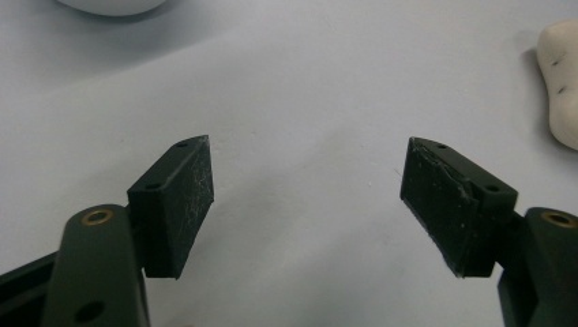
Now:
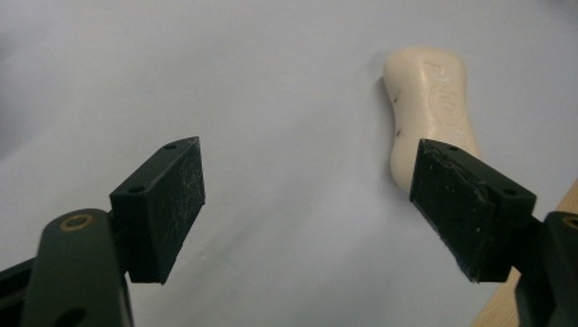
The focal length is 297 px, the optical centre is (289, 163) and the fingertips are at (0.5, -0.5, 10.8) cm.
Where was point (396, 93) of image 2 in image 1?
[558, 56]
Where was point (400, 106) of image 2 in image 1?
[563, 67]
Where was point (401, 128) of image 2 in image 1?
[566, 85]
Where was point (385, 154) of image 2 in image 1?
[538, 111]
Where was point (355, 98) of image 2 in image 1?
[504, 62]
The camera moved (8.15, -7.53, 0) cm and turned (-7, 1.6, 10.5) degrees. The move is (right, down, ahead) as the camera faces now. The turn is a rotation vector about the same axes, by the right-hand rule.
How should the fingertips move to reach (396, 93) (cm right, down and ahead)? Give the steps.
Same point in image 1: (558, 56)
Lens distortion: small
Without the rotation = (558, 56) rotated by (7, -1.6, -10.5) degrees = (532, -33)
Parallax in x = 532 − 396 = 136 px
Pixels from centre = 532 − 289 = 243 px
Depth = (focal length × move right − pixels from centre × move ahead) / parallax = (297 × 8.15 − 243 × 0) / 136 = (2420.55 − 0) / 136 = 2420.55 / 136 = 17.8 cm
Right of the camera = (x − centre x) × depth / focal length = (396 − 289) × 17.8 / 297 = 6.4 cm
Down from the camera = (y − centre y) × depth / focal length = (93 − 163) × 17.8 / 297 = -4.2 cm
Offset = (right, down, depth) − fingertips = (6.4, -4.2, 17.8) − (0.5, -0.5, 10.8) = (5.9, -3.7, 7.0) cm
Between the fingers? no
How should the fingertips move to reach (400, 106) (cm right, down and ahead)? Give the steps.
Same point in image 1: (563, 67)
Lens distortion: small
Without the rotation = (563, 67) rotated by (7, -1.6, -10.5) degrees = (538, -22)
Parallax in x = 538 − 400 = 138 px
Pixels from centre = 538 − 289 = 249 px
Depth = (focal length × move right − pixels from centre × move ahead) / parallax = (297 × 8.15 − 249 × 0) / 138 = (2420.55 − 0) / 138 = 2420.55 / 138 = 17.5 cm
Right of the camera = (x − centre x) × depth / focal length = (400 − 289) × 17.5 / 297 = 6.5 cm
Down from the camera = (y − centre y) × depth / focal length = (106 − 163) × 17.5 / 297 = -3.4 cm
Offset = (right, down, depth) − fingertips = (6.5, -3.4, 17.5) − (0.5, -0.5, 10.8) = (6.0, -2.9, 6.7) cm
Between the fingers? no
